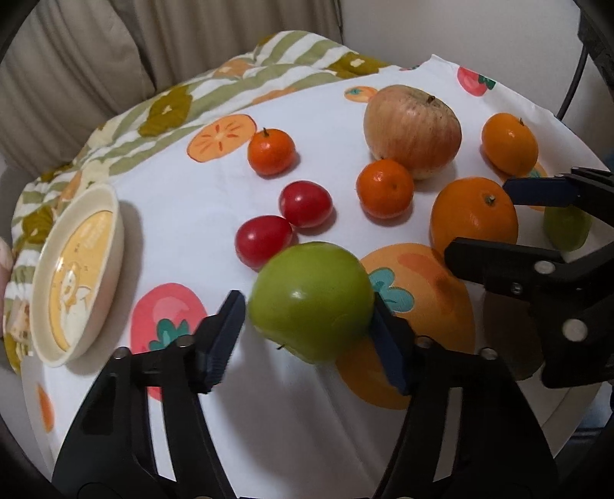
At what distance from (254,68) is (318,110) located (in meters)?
0.774

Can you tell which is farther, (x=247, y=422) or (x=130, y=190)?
(x=130, y=190)

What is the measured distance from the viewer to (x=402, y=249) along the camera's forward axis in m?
0.137

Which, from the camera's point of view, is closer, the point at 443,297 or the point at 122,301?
the point at 443,297

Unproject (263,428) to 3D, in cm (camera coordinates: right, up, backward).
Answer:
(-2.2, -10.3, -9.3)

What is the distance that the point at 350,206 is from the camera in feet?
0.519

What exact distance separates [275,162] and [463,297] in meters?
0.158

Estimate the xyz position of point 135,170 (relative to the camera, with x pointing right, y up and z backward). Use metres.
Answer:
(-0.218, 0.084, -0.239)

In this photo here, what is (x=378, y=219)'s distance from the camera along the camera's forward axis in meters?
0.150

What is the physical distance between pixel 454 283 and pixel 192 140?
0.287 meters

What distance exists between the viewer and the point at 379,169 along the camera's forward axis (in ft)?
0.429

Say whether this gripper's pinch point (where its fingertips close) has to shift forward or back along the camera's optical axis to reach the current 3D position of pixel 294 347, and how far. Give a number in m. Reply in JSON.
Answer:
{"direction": "back", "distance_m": 0.047}

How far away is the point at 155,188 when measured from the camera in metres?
0.205

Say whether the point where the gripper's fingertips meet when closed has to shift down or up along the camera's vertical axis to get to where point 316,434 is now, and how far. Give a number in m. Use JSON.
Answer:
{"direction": "down", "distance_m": 0.067}

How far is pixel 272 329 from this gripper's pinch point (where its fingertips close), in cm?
4.9

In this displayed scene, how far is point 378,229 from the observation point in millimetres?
147

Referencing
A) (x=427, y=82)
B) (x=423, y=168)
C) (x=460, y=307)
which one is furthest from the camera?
(x=427, y=82)

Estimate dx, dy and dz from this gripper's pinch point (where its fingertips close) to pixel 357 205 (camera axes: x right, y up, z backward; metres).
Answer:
(0.036, 0.055, -0.027)

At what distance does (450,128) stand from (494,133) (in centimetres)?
7.7

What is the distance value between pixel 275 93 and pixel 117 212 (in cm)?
59.3

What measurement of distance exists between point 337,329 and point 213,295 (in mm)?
90

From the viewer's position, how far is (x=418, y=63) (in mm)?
686

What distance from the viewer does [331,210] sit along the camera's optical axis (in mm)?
147

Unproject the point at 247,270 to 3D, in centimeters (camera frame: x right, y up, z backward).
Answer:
(-3.6, -2.2, -14.5)

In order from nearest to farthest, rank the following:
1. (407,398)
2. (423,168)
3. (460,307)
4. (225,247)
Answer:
(407,398) < (460,307) < (423,168) < (225,247)

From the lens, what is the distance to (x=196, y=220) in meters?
0.172

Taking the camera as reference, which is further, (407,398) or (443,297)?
(443,297)
